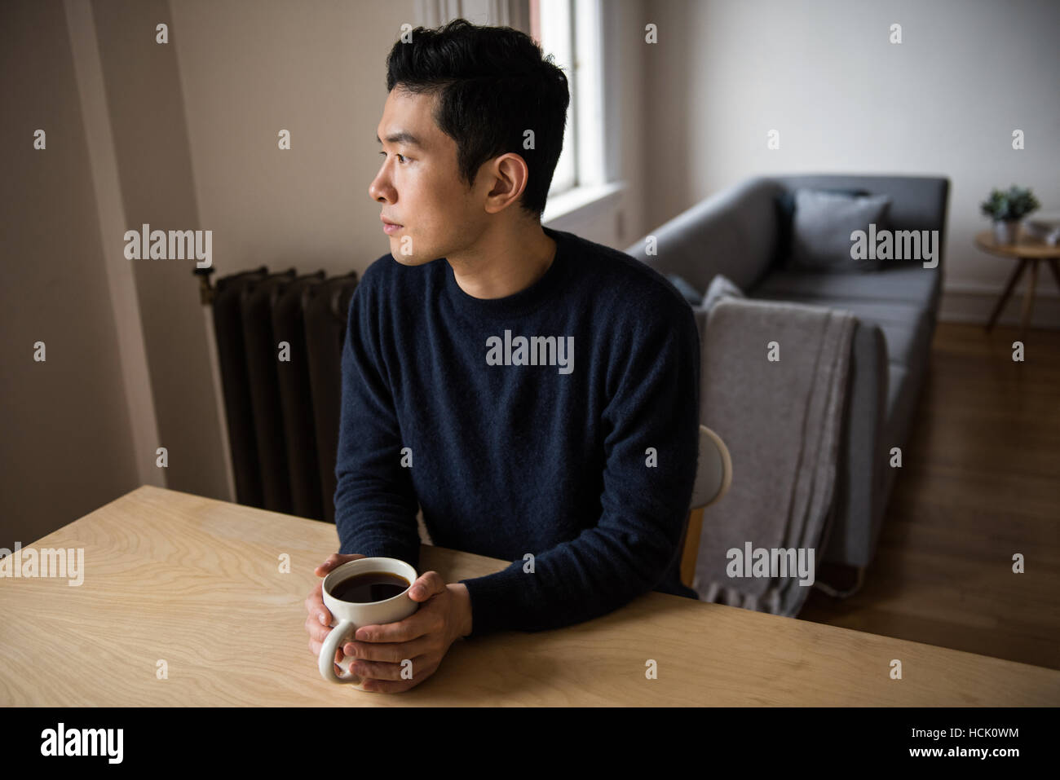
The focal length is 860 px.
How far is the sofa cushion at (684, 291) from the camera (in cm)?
232.8
